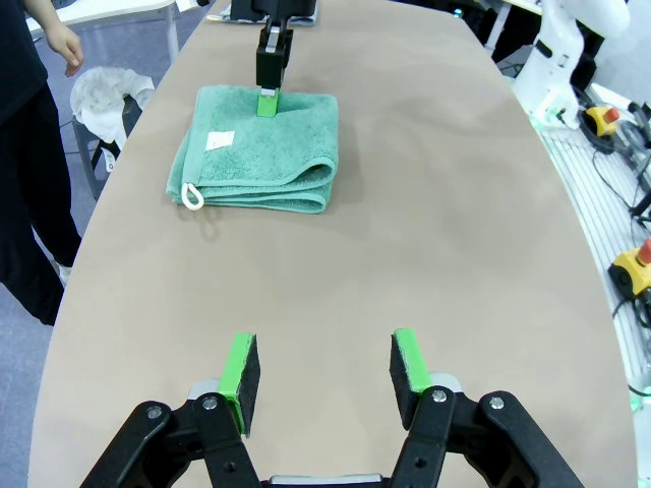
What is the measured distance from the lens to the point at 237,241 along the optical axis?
344 mm

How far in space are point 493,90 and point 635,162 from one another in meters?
0.622

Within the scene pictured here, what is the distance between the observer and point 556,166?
0.697 metres

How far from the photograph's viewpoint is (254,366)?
130mm

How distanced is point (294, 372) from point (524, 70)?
0.883m

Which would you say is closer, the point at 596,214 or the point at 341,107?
the point at 341,107

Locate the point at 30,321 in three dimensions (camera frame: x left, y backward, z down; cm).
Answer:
(114.6, -109.1, 27.7)

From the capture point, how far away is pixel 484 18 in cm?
192.2

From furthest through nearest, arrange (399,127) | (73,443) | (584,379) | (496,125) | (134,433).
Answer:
1. (496,125)
2. (399,127)
3. (584,379)
4. (73,443)
5. (134,433)

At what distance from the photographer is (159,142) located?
409mm

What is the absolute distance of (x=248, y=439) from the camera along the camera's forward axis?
0.251m

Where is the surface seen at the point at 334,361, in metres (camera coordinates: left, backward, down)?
(-0.008, -0.293, 0.091)

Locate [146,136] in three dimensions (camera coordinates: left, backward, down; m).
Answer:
(0.223, -0.413, -0.143)

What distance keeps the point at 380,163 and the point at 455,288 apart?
0.172 metres

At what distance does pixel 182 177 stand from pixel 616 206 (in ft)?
2.900

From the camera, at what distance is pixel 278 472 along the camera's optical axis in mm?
240

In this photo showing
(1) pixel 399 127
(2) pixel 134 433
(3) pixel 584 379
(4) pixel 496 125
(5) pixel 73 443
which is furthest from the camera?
(4) pixel 496 125

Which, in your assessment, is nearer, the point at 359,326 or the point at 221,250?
the point at 359,326

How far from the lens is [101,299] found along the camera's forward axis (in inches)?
11.64

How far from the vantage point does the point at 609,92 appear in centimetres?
93.1

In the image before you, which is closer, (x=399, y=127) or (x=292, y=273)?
(x=292, y=273)

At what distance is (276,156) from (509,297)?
283 millimetres

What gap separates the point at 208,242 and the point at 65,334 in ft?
0.543
